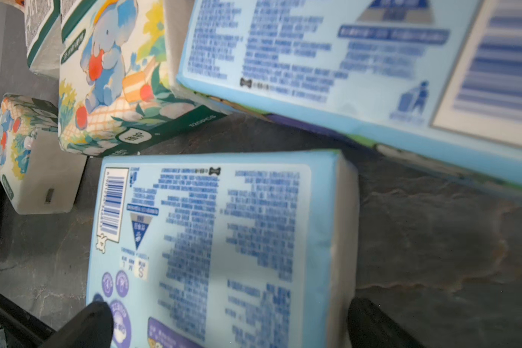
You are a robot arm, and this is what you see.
How far are the fingers' ends from the light blue pack near column 223, row 259? (Unit: m) Return JSON.
Answer: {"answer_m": 0.021}
How far are the fingers' ends from the bagged pack near column 125, row 105? (Unit: m) Return JSON.
Answer: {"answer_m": 0.116}
